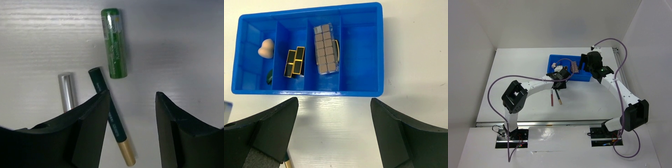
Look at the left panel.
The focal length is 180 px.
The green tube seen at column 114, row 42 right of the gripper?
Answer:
no
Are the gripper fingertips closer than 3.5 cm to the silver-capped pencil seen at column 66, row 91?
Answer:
no
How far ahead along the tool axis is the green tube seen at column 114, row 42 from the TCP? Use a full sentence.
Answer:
The gripper's remaining advance to be level with the green tube seen at column 114, row 42 is 5.1 cm.
